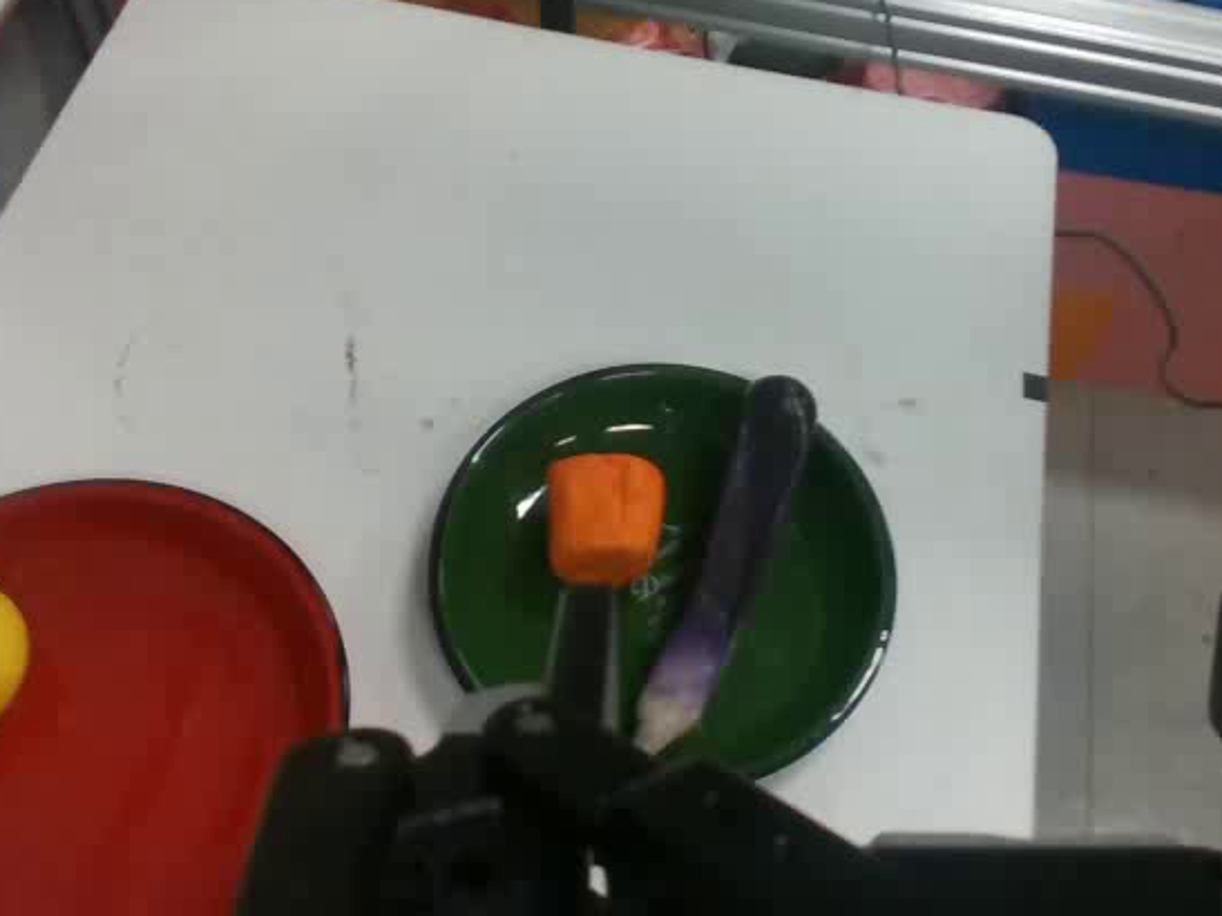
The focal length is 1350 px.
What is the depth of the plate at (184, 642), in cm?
60.7
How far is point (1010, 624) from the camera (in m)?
0.66
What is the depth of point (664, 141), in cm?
81.7
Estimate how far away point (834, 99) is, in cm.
84.8
